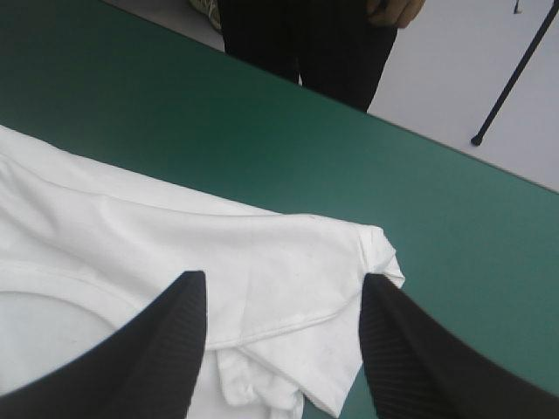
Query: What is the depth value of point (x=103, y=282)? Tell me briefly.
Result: Point (x=103, y=282) sits 37.5 cm from the camera.
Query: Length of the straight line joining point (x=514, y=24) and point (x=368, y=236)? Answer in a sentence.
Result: The direct distance between point (x=514, y=24) and point (x=368, y=236) works out to 166.1 cm.
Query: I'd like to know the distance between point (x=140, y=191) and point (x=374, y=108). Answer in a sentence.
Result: The actual distance between point (x=140, y=191) and point (x=374, y=108) is close to 118.3 cm.
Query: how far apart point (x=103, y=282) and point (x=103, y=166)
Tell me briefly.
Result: The distance separating point (x=103, y=282) and point (x=103, y=166) is roughly 11.3 cm.
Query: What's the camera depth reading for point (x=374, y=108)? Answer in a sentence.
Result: The estimated depth of point (x=374, y=108) from the camera is 146.5 cm.
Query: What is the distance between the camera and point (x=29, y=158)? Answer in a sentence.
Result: The distance between the camera and point (x=29, y=158) comes out to 40.4 cm.
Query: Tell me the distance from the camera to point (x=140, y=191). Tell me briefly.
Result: Point (x=140, y=191) lies at roughly 40.7 cm from the camera.
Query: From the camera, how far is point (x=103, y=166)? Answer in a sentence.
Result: The estimated depth of point (x=103, y=166) from the camera is 41.8 cm.
